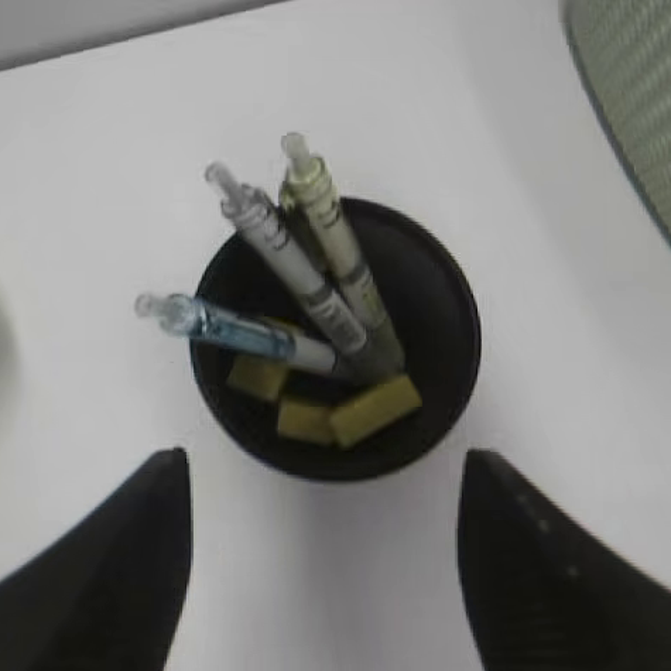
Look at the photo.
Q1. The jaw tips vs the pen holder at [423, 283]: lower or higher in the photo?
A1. lower

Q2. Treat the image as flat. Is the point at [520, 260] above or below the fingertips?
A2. above

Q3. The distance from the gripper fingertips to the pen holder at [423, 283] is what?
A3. 0.112 meters

